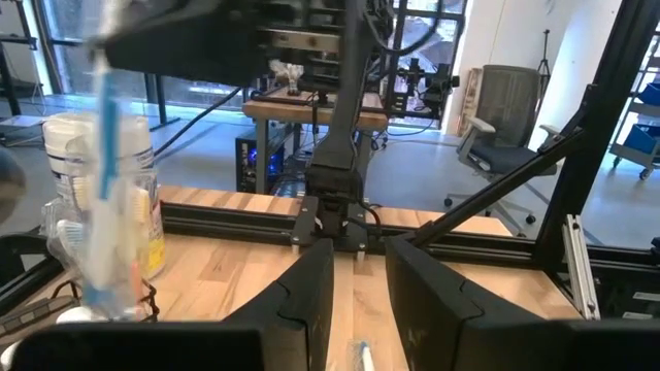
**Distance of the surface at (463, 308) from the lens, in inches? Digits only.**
2.4

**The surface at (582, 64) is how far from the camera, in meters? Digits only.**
3.394

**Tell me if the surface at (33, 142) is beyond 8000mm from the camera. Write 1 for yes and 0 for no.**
0

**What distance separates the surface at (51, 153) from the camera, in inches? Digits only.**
14.3

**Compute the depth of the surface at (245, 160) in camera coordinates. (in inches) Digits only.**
91.3

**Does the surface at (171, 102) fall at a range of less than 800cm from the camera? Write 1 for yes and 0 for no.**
1

